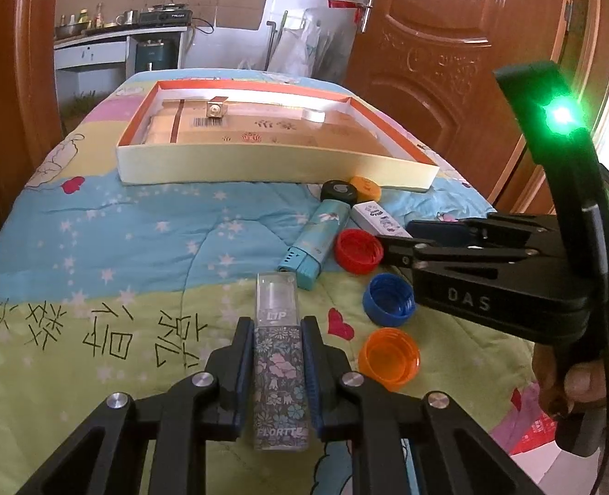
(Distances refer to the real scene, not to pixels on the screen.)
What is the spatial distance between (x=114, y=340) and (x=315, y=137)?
11.00 inches

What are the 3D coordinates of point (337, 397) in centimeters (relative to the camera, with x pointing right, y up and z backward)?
(1.1, -4.5, -7.5)

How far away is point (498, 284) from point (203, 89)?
40.1 centimetres

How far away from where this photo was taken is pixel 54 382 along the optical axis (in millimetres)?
75

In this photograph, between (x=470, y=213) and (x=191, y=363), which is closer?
(x=191, y=363)

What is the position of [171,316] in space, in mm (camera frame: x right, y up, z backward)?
(-62, -33, -120)

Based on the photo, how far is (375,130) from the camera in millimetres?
362

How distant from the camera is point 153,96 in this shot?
27.7 centimetres

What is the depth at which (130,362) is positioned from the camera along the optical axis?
9.7 cm

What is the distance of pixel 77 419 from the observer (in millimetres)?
69

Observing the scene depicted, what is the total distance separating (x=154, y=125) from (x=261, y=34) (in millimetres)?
2017

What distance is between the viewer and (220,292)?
0.14 m

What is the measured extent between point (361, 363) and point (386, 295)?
4.8cm

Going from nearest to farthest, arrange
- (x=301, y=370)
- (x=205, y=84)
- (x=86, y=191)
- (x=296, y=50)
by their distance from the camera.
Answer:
(x=301, y=370) < (x=86, y=191) < (x=205, y=84) < (x=296, y=50)

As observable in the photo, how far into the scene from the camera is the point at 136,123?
0.21 m

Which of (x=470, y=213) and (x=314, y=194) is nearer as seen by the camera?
(x=314, y=194)

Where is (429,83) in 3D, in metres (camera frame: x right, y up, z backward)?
(0.379, 0.478, -0.670)

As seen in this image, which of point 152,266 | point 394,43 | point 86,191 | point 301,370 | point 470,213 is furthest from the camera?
point 394,43

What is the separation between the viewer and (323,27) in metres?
1.64

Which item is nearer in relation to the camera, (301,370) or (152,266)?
(301,370)

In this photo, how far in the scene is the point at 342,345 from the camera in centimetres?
13.5

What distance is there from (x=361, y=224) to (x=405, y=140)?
0.584 feet

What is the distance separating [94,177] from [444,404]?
25.6 centimetres
